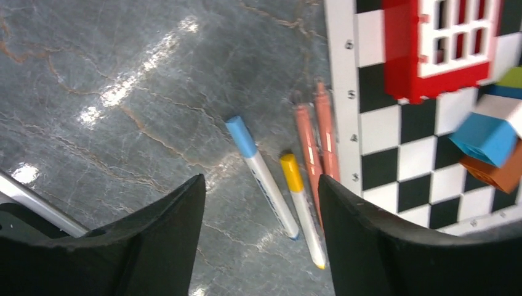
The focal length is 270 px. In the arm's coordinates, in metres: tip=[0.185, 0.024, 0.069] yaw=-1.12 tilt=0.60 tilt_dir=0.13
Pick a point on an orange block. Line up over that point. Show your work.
Orange block: pixel (501, 177)
Going straight down, the gripper lands at: (247, 152)
Offset right in the picture ~ 0.217 m
Offset up in the picture ~ -0.033 m
Picture right, in the arm's axes = (cos(yaw), sin(yaw)) = (cos(-1.12), sin(-1.12)) = (0.436, -0.900)
Picture up, in the arm's axes = (-sin(yaw), cos(yaw)) = (0.900, 0.436)
Move = offset right * picture right + offset up * picture up = 0.217 * (0.436, -0.900) + (-0.033) * (0.900, 0.436) = (0.065, -0.210) m
New position = tip + move = (0.185, 0.024) + (0.065, -0.210) = (0.250, -0.186) m
Distance to move = sqrt(0.065**2 + (-0.210)**2) = 0.220 m
Lined up to begin with (within 0.02 m)? 0.220 >= 0.02, so no
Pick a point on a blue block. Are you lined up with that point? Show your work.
Blue block: pixel (484, 137)
Going straight down, the gripper lands at: (247, 152)
Offset right in the picture ~ 0.194 m
Offset up in the picture ~ 0.004 m
Picture right, in the arm's axes = (cos(yaw), sin(yaw)) = (cos(-1.12), sin(-1.12)) = (0.436, -0.900)
Picture up, in the arm's axes = (-sin(yaw), cos(yaw)) = (0.900, 0.436)
Move = offset right * picture right + offset up * picture up = 0.194 * (0.436, -0.900) + 0.004 * (0.900, 0.436) = (0.088, -0.173) m
New position = tip + move = (0.185, 0.024) + (0.088, -0.173) = (0.273, -0.149) m
Distance to move = sqrt(0.088**2 + (-0.173)**2) = 0.194 m
Lined up (within 0.02 m)? 0.194 >= 0.02, so no
